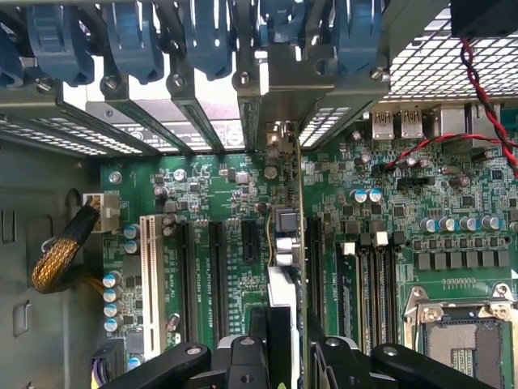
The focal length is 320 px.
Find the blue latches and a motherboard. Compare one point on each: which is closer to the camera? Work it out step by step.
Blue latches: at (133, 40), depth ≈ 8.2 cm
Motherboard: at (202, 185), depth ≈ 20.7 cm
Comparison: 8.2 < 20.7
Answer: blue latches
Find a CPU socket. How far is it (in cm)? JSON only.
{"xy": [461, 340], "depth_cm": 20.5}
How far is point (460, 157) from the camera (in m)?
0.208
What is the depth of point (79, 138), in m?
0.148
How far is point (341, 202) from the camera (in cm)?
20.7
